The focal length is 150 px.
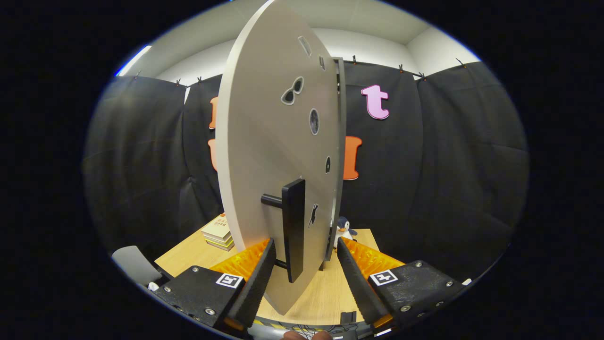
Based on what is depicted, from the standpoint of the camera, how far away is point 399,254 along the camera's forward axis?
905 millimetres

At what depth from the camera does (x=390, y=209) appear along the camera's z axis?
2.930ft

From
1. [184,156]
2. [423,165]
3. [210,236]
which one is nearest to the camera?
[210,236]

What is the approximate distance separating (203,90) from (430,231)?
204.3 cm

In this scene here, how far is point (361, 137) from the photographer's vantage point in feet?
2.739

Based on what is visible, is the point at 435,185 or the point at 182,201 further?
the point at 182,201

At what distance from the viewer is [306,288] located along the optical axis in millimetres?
442

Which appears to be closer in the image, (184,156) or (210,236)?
(210,236)

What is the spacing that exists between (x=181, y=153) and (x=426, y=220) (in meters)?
1.842

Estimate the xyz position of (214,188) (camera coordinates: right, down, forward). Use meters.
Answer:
(-0.657, 0.103, 0.981)

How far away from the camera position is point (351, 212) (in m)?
0.956

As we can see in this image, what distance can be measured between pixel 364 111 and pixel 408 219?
87.7 centimetres

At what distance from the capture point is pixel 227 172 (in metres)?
0.106

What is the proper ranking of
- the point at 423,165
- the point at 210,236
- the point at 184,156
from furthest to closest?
the point at 184,156, the point at 423,165, the point at 210,236

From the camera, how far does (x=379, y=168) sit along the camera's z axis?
0.858 meters

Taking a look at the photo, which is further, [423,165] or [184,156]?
[184,156]

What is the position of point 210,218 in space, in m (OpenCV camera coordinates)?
(-0.760, 0.391, 1.026)

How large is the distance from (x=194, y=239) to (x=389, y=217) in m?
1.254

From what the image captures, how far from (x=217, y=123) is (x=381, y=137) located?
906mm

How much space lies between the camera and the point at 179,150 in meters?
0.872

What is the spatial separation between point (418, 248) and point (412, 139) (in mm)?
883

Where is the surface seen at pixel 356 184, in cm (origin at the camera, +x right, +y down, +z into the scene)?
(30.7, 6.1, 90.9)

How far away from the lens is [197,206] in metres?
0.984
